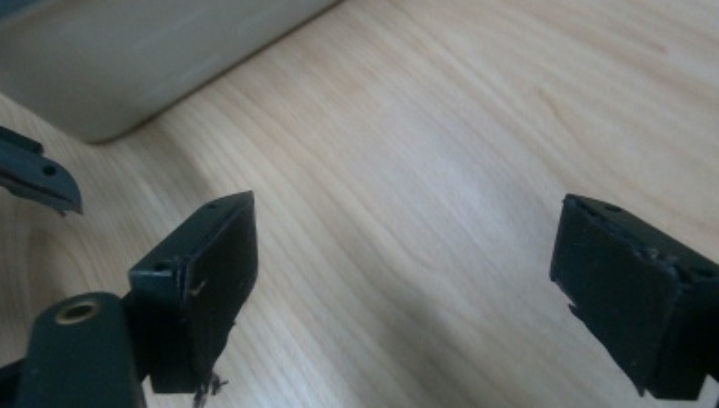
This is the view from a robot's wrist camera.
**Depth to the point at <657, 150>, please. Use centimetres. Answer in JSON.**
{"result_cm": 16.2}

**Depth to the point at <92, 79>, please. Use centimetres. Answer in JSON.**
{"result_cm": 17.6}

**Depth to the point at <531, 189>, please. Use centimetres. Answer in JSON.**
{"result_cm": 16.2}

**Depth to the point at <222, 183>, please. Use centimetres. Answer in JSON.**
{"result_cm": 18.7}

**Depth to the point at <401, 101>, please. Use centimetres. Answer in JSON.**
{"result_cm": 19.3}

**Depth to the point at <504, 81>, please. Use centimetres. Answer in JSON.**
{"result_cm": 19.0}

